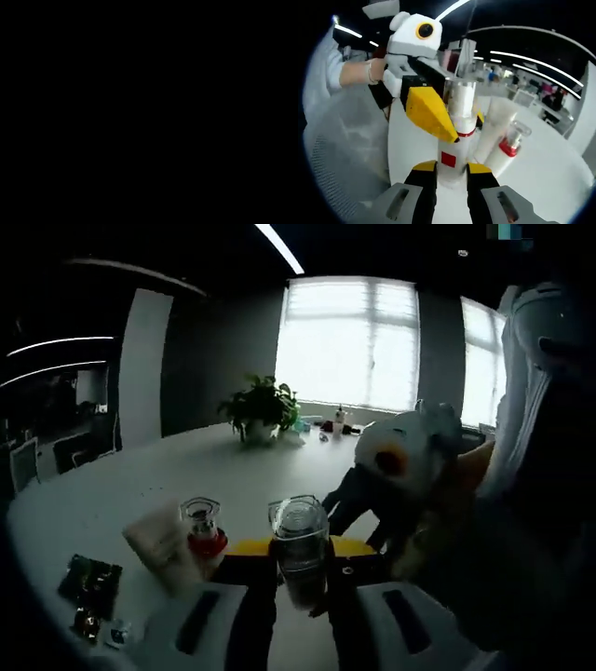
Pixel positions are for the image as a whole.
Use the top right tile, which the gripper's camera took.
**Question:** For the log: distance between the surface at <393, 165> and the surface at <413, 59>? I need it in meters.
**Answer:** About 0.241m.

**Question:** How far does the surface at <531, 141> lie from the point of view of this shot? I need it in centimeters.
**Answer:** About 37.4cm.

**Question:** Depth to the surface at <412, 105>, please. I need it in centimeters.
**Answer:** About 7.2cm.

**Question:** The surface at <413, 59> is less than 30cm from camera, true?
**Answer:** Yes.

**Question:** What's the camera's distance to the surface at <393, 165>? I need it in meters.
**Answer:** About 0.199m.

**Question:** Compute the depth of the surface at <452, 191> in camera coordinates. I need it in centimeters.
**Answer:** About 17.4cm.

